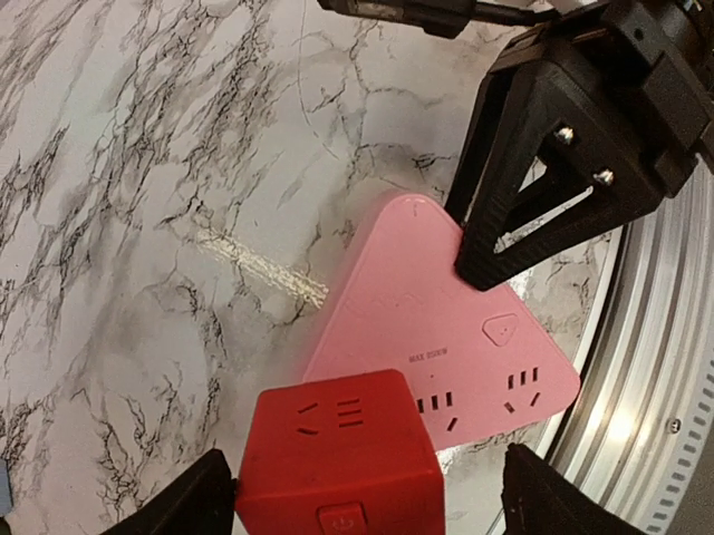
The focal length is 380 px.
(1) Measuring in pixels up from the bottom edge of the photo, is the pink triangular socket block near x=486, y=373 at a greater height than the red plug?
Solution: yes
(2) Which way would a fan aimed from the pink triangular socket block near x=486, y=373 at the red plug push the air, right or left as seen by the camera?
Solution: left
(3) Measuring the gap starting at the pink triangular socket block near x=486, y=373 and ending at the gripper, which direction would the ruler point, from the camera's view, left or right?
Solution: left
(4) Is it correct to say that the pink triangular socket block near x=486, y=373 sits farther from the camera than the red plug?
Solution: yes
